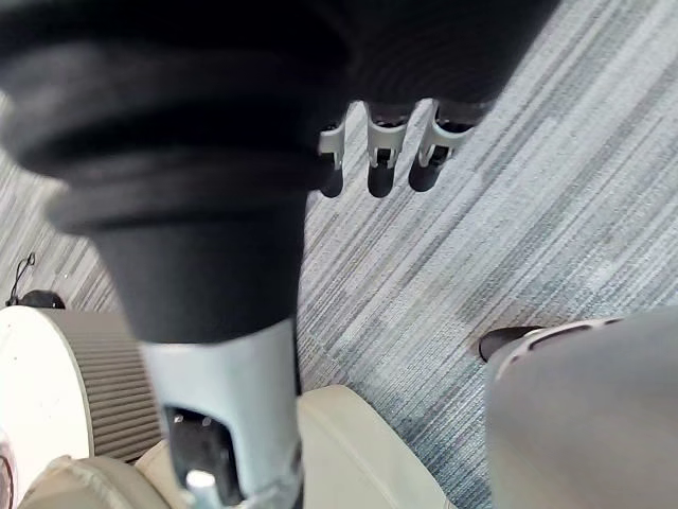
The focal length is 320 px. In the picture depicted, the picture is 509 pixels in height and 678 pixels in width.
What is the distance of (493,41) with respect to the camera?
0.066 meters

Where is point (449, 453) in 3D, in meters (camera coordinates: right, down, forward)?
(0.189, 0.295, 0.502)

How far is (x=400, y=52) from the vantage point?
63 millimetres

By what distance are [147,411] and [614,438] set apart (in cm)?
71.7

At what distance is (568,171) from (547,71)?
18.2 centimetres

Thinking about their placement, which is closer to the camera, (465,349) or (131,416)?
(465,349)

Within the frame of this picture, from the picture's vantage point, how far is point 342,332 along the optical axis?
1.996 feet

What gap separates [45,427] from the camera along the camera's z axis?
0.576 m

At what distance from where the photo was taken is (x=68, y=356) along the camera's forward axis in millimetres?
585

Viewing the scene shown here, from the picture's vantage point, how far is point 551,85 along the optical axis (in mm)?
524

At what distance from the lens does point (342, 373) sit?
1.956ft

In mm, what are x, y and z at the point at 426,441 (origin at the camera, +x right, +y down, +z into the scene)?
(158, 285, 519)

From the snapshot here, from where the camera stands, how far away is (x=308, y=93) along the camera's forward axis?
5.5cm

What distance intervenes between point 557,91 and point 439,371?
19.59 inches

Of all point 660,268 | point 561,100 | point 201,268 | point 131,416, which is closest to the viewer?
point 201,268

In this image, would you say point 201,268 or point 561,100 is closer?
point 201,268

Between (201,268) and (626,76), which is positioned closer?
(201,268)

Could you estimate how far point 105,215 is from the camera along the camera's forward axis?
0.142 ft

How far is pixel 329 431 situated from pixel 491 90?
1.240 feet

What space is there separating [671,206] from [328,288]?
534mm

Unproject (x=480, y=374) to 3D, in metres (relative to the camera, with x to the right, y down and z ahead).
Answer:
(0.237, 0.170, 0.501)

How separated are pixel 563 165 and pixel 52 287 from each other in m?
1.473

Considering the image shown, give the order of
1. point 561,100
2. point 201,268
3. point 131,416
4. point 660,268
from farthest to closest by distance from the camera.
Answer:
point 131,416 → point 561,100 → point 660,268 → point 201,268
